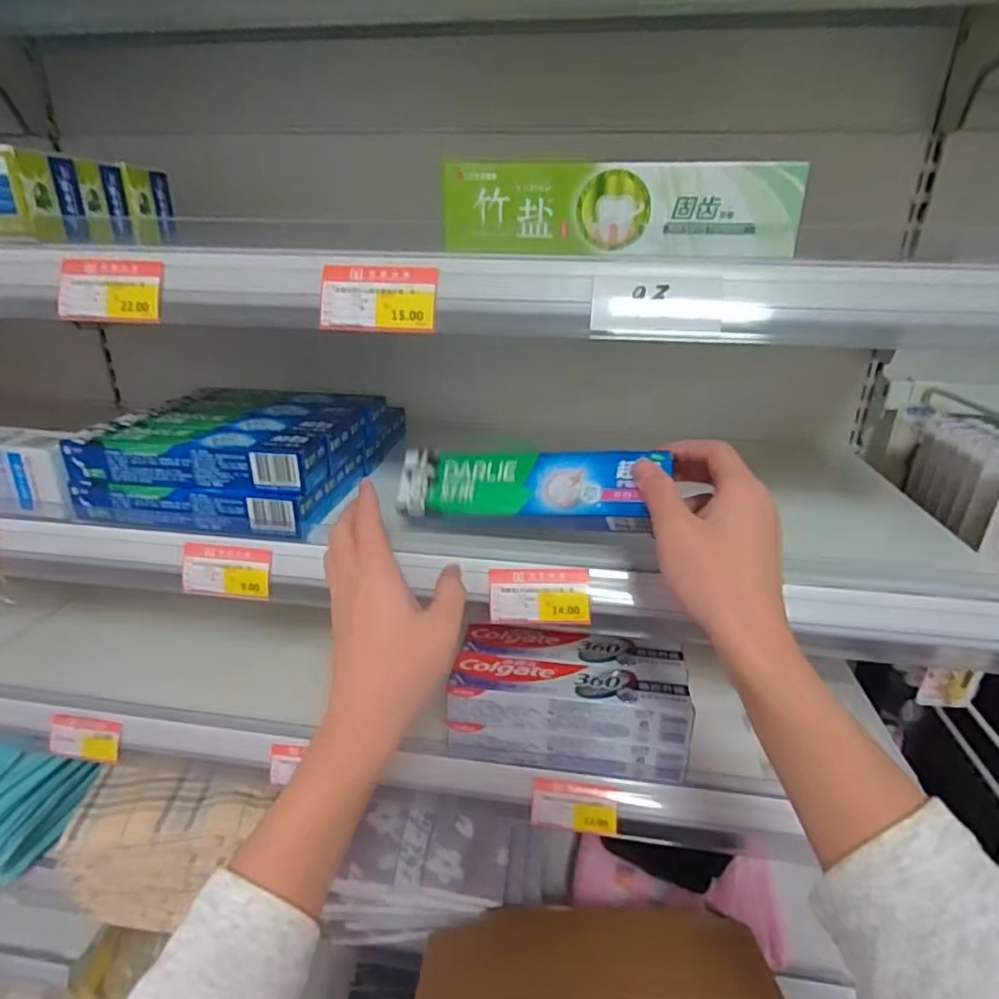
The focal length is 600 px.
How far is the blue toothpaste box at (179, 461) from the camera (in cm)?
45.9
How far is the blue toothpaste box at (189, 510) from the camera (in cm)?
46.7
